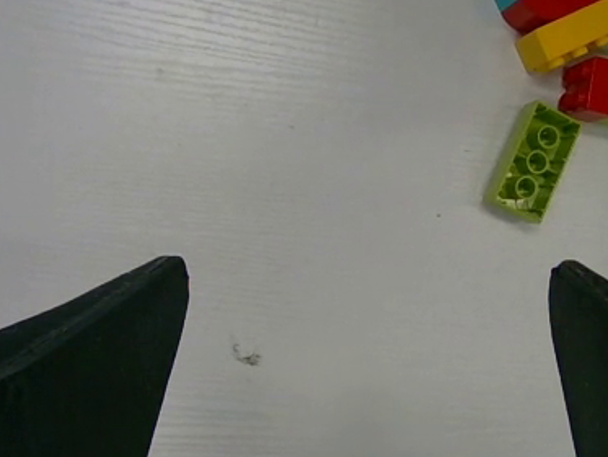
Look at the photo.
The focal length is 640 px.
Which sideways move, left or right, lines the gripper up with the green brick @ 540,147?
right
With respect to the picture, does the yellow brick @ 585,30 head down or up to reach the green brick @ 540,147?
down
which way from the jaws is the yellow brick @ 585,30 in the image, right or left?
right
